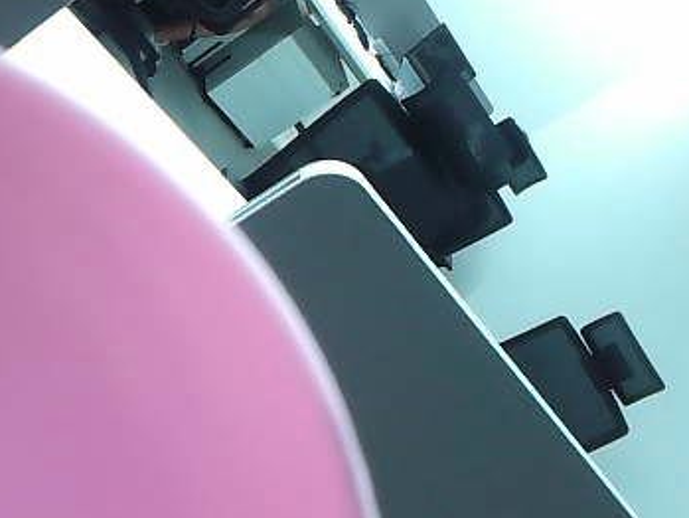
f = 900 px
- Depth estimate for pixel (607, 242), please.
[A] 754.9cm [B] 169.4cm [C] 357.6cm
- C
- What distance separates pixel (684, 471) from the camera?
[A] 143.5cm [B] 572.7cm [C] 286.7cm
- C
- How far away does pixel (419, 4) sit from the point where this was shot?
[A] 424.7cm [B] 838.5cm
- A
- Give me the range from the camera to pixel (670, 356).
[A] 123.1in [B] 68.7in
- A
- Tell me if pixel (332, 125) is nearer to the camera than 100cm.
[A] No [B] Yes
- A
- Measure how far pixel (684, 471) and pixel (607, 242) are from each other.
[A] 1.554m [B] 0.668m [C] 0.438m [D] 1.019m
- D
